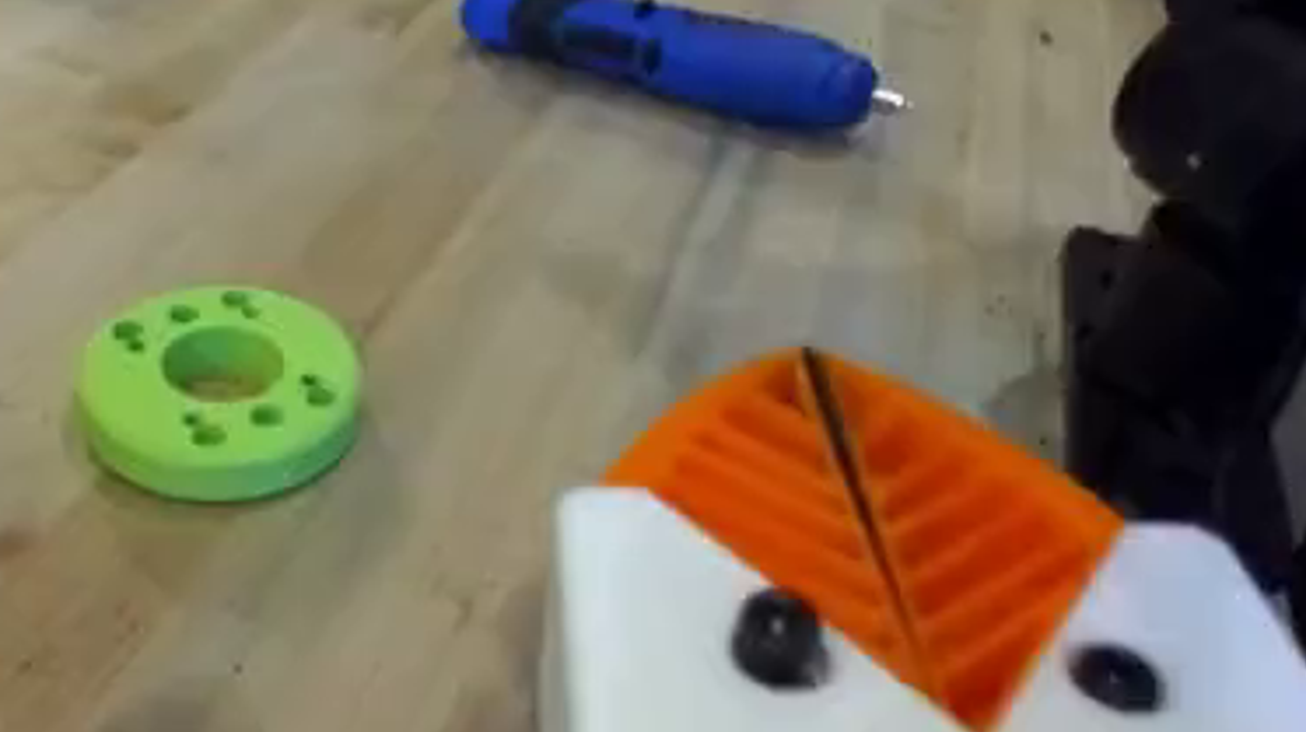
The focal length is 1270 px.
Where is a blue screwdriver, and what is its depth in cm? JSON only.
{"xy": [667, 54], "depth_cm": 61.2}
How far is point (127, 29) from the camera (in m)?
0.620
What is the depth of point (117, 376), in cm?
39.1
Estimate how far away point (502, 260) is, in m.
0.506
